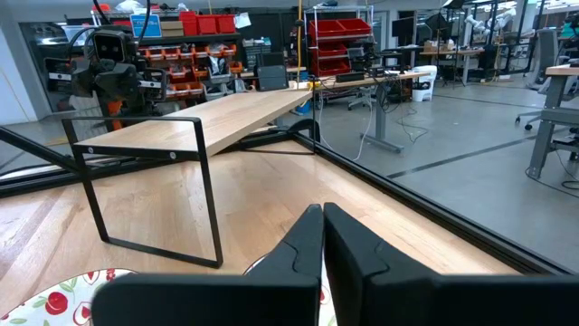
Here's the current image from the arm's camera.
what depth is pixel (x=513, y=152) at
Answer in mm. 2722 mm.
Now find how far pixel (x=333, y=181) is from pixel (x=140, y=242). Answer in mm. 334 mm.
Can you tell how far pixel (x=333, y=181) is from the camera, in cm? 55.2 cm.
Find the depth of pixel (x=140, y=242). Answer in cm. 41.3 cm.
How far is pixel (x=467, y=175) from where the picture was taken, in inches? 93.8 in.
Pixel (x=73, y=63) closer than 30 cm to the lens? No.
